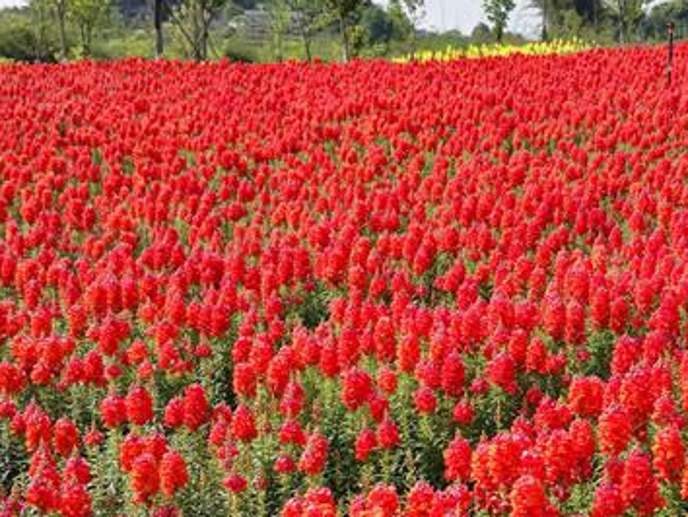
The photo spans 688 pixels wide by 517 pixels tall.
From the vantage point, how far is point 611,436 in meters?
6.27

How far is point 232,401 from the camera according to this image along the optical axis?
9922mm

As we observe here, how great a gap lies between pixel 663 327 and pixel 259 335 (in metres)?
3.03

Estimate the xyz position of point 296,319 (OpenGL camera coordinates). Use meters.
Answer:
(-0.40, -0.52, -10.03)

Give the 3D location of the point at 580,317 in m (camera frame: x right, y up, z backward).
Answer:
(1.83, -0.46, -8.98)

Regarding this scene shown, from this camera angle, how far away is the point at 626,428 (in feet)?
20.7

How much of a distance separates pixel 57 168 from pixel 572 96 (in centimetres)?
940

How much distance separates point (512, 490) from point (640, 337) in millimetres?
3863

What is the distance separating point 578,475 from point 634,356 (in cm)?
209

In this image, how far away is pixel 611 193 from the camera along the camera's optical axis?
14381 millimetres

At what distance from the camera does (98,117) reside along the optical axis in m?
23.8

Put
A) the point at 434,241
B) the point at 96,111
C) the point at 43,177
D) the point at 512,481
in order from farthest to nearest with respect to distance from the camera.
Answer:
the point at 96,111, the point at 43,177, the point at 434,241, the point at 512,481

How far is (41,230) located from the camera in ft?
48.4

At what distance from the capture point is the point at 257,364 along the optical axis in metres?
8.45

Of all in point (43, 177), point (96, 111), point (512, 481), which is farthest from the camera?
point (96, 111)

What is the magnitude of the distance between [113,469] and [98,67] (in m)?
27.1

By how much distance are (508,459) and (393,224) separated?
789 cm

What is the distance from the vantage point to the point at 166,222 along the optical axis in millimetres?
14893

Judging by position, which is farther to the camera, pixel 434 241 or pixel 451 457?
pixel 434 241

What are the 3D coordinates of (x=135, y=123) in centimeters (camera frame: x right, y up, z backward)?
(-384, 249, -2254)

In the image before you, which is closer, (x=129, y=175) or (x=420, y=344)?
(x=420, y=344)

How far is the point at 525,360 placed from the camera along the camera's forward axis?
8496 mm

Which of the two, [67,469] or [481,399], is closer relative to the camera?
[67,469]
